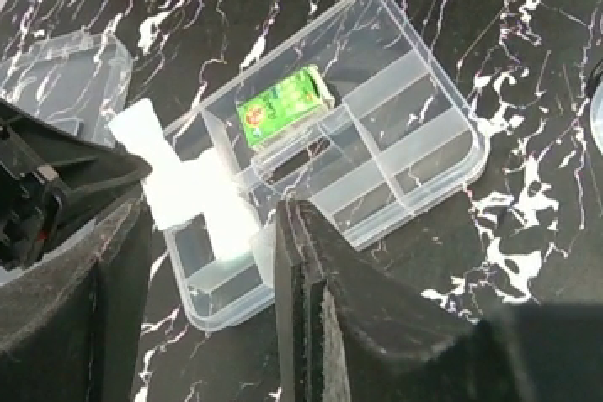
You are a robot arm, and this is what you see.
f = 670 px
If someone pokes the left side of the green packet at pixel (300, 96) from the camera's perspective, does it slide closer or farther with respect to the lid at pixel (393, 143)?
closer
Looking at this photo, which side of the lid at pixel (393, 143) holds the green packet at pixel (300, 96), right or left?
left
